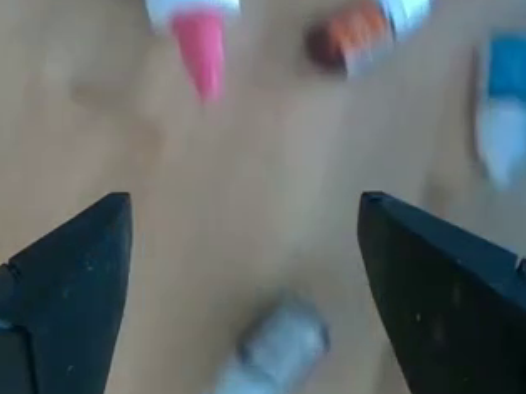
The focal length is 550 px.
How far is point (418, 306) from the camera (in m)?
0.083
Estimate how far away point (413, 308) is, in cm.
8.5
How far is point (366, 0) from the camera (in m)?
0.177
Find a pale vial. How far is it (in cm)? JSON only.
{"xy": [259, 353], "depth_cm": 15.6}
